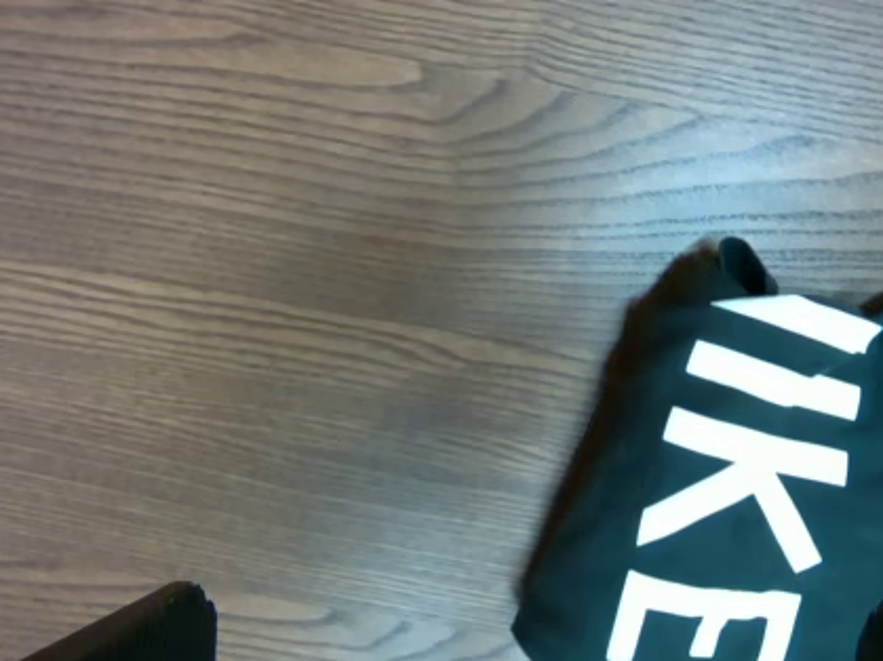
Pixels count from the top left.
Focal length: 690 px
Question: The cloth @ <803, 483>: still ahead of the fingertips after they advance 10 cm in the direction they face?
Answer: Yes.

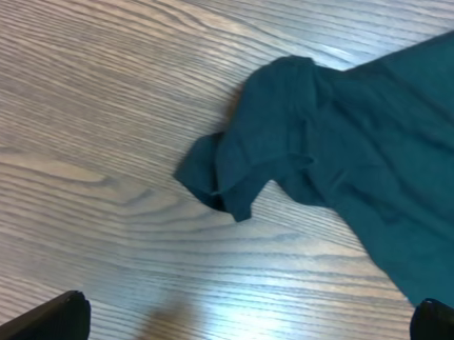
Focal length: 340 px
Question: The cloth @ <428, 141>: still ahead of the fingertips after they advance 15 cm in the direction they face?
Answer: Yes.

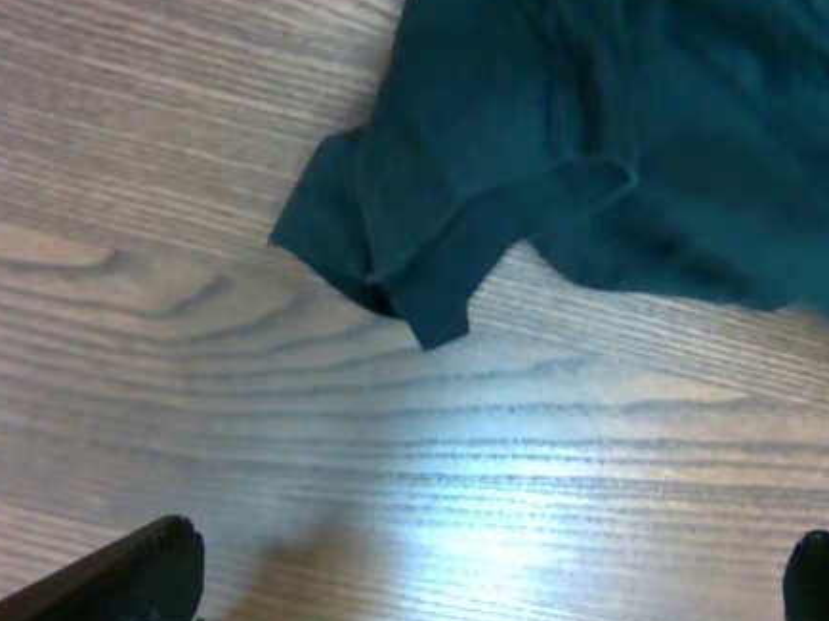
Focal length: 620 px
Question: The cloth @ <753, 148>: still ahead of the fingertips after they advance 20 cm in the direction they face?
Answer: No.

